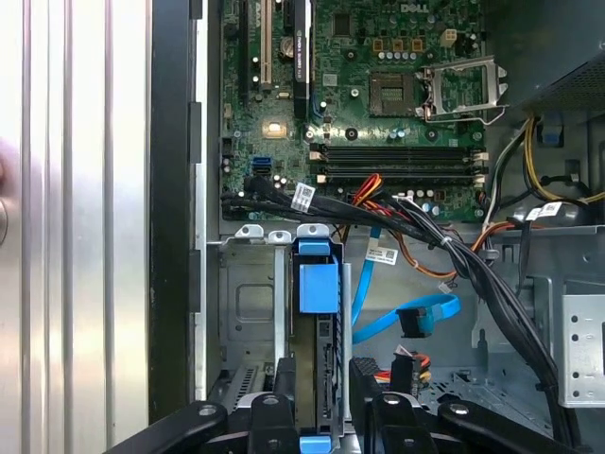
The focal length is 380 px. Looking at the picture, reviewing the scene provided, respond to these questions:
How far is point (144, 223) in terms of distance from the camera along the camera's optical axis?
35.9 cm

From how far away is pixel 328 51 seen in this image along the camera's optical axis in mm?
351

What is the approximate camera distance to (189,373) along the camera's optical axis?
0.186m

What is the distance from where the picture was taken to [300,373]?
0.206 m

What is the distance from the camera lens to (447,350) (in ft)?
1.176

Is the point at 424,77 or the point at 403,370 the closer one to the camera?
the point at 403,370

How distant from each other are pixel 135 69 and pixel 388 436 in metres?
0.390

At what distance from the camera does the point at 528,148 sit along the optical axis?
0.328 m

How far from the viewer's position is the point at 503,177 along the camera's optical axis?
357 millimetres

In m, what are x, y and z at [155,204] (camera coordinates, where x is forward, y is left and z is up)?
(0.185, 0.072, 0.013)

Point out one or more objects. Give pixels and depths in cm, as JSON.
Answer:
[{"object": "disk", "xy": [321, 355], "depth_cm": 20.6}, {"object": "bright blue caddy", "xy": [317, 285], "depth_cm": 20.3}, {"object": "motherboard", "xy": [397, 85], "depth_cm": 34.8}]

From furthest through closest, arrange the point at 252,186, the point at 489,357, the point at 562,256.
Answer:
the point at 489,357, the point at 252,186, the point at 562,256

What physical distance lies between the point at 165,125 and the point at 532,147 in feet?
1.118

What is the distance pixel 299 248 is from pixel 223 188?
160 millimetres

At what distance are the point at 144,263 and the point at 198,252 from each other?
19.5 centimetres

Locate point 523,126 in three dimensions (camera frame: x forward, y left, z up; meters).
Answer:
(0.341, -0.205, 0.096)

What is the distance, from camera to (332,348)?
8.20 inches

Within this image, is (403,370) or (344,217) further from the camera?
(344,217)
